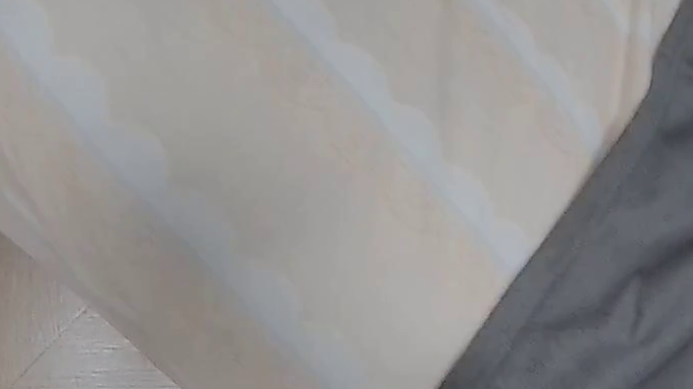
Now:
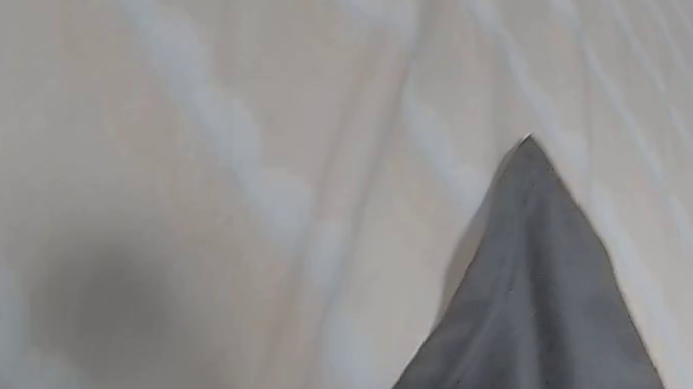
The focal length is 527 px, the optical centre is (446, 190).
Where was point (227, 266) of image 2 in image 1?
out of view
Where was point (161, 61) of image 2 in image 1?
out of view
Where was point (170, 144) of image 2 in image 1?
out of view
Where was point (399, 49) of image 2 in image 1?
out of view
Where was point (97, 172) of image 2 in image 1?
out of view
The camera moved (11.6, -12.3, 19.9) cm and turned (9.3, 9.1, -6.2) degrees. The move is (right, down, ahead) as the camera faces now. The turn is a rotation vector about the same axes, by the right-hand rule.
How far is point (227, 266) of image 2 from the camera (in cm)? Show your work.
Same point in image 1: out of view, so can't triangulate
Estimated depth: about 12.8 cm
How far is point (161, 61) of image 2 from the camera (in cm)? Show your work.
Same point in image 1: out of view, so can't triangulate
Estimated depth: about 13.1 cm
